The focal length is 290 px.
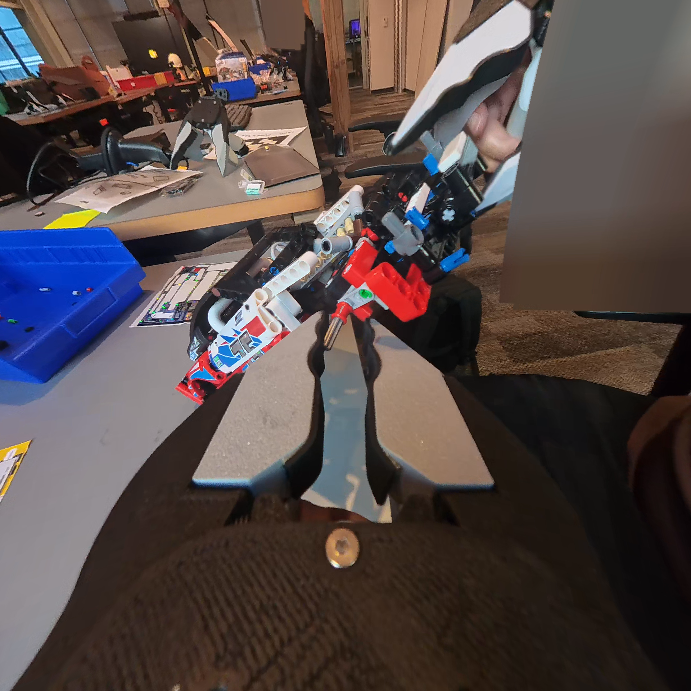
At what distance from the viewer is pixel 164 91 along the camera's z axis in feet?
12.96

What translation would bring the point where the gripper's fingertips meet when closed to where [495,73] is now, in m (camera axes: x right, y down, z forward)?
(0.087, -0.142, 0.015)

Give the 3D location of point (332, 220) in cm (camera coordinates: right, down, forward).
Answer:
(-0.7, -6.9, 16.0)

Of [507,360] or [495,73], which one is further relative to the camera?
[507,360]

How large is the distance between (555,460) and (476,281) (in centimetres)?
134.0

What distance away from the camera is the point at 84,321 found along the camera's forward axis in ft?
1.22

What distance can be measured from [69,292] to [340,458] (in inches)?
22.11

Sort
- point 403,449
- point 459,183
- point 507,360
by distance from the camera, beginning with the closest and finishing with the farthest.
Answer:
point 403,449, point 459,183, point 507,360

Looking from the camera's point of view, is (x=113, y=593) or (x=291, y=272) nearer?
(x=113, y=593)

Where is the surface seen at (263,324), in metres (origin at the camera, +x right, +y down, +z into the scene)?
(-0.042, -0.011, 0.150)

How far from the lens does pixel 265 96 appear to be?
211.7 centimetres

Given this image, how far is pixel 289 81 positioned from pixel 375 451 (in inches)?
138.32

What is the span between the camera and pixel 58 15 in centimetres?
467.7

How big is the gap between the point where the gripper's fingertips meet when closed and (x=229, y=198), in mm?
465

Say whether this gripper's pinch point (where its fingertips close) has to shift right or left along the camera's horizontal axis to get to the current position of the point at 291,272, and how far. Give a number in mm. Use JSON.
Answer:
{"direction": "left", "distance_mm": 26}

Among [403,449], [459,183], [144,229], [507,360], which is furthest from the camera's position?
[507,360]

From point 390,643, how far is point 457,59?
0.792ft

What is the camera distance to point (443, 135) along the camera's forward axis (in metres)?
0.20

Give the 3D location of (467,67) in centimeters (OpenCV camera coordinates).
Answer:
(6.7, -15.3, 16.0)

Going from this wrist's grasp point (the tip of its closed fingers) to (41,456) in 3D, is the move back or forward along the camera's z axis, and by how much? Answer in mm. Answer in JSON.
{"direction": "forward", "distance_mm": 127}

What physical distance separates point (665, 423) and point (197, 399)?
1.482 feet

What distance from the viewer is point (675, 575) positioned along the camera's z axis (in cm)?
22.3

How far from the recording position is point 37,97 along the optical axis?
7.945 feet

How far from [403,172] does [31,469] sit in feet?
2.53

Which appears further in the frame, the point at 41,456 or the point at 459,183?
the point at 41,456

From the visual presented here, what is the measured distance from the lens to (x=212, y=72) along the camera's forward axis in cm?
392.8

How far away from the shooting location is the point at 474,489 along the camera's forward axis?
63 millimetres
